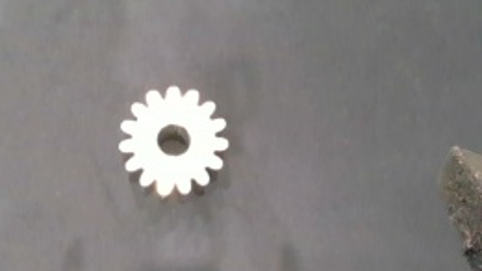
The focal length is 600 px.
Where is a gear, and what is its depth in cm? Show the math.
Location: (177, 143)
Endpoints: (139, 102), (208, 180)
Span in pixels = √((208 − 139)² + (180 − 102)²) = 104 px
True span ≈ 4.8 cm
Depth = focal length × true span / span in pixels = 600 × 4.8 / 104 = 27.7 cm
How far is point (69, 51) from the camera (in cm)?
31.5
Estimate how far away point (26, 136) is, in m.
0.310
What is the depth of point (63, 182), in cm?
30.7
